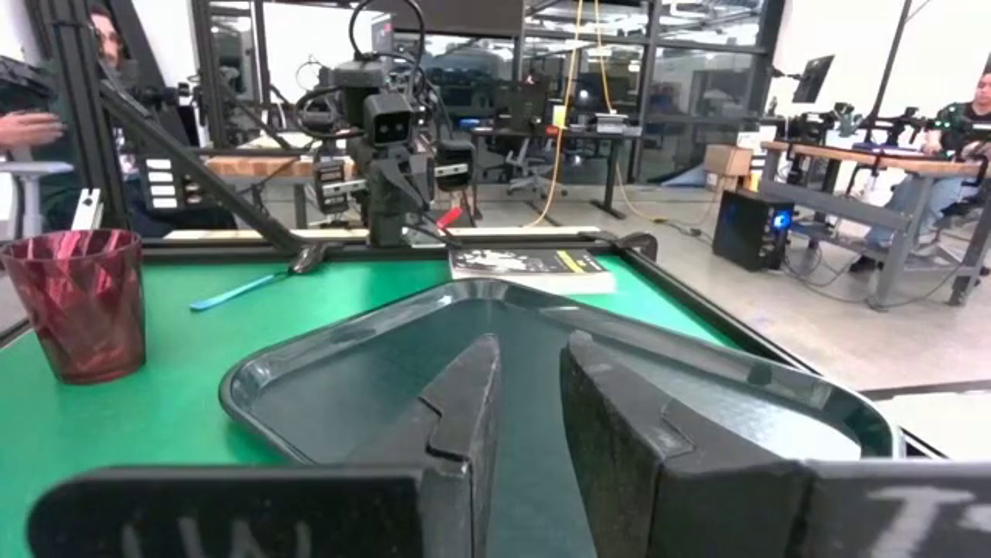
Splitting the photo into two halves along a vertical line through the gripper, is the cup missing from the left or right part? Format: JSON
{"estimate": "right"}

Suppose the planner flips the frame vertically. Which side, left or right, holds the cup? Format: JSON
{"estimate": "left"}

